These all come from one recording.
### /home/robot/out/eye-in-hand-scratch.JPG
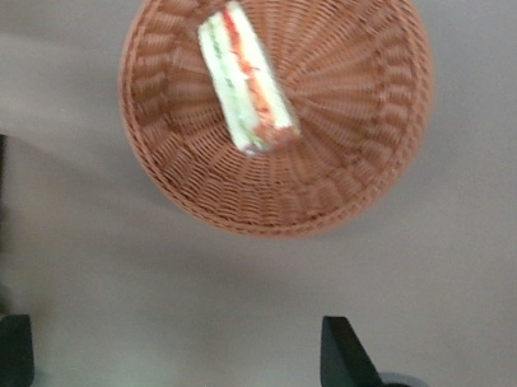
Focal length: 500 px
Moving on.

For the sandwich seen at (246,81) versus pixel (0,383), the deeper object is the sandwich seen at (246,81).
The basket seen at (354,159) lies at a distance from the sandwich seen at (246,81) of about 0.160 m.
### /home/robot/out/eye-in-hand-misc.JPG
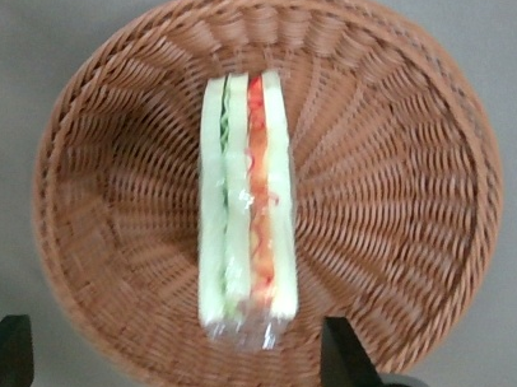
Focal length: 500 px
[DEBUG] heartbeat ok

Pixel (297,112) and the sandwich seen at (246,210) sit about 0.095 m from each other.
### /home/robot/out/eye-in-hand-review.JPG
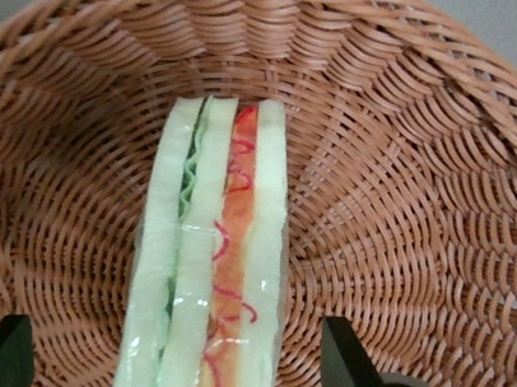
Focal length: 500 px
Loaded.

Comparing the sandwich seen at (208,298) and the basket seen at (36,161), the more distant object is the basket.
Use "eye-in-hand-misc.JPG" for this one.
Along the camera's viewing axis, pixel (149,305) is 0.369 m out.
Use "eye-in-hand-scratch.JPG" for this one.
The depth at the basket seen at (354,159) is 0.521 m.
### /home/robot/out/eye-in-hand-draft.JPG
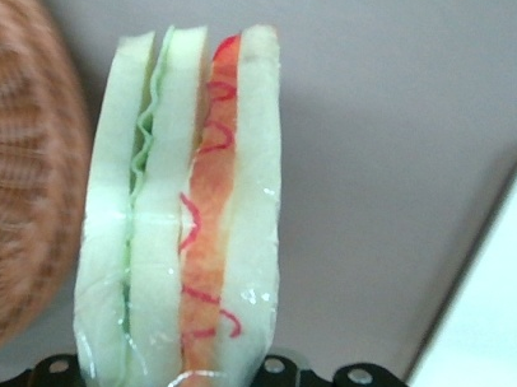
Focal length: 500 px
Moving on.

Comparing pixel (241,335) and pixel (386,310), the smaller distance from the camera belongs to pixel (241,335).
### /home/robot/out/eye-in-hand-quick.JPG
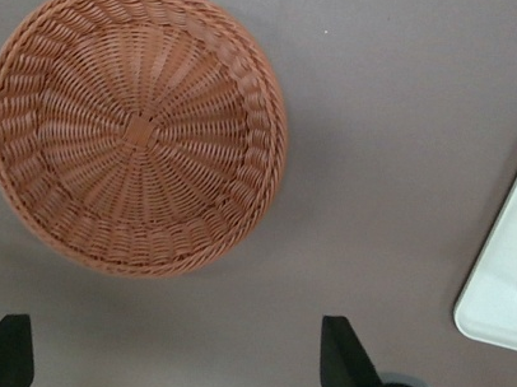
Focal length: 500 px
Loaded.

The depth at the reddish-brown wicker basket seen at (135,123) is 0.496 m.
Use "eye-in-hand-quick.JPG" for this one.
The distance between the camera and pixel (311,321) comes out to 0.602 m.
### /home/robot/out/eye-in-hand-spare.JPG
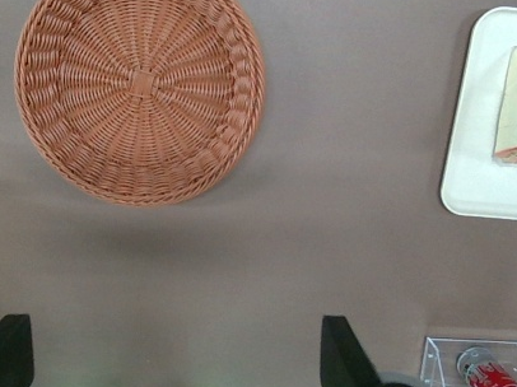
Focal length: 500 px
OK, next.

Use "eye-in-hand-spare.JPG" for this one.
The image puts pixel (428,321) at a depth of 0.732 m.
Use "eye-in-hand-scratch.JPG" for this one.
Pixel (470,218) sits 0.564 m from the camera.
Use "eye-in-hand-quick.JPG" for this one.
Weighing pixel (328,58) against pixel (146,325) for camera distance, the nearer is pixel (328,58).
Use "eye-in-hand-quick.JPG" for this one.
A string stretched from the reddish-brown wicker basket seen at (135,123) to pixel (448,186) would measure 0.341 m.
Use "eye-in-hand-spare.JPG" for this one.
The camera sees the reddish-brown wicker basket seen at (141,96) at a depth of 0.600 m.
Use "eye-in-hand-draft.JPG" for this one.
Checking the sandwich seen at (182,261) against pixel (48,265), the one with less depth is the sandwich seen at (182,261).
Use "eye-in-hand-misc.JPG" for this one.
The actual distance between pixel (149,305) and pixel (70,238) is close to 0.083 m.
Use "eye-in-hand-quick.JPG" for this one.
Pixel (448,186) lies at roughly 0.552 m from the camera.
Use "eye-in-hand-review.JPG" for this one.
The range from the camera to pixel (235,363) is 0.156 m.
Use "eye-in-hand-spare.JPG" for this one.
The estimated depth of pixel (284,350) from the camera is 0.732 m.
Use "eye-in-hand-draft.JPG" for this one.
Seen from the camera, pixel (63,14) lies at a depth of 0.274 m.
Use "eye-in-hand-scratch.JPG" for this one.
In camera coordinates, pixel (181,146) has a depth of 0.525 m.
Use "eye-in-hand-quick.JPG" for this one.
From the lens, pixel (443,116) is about 0.525 m away.
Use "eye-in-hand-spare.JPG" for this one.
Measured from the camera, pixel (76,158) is 0.598 m away.
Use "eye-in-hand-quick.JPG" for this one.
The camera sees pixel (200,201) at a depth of 0.531 m.
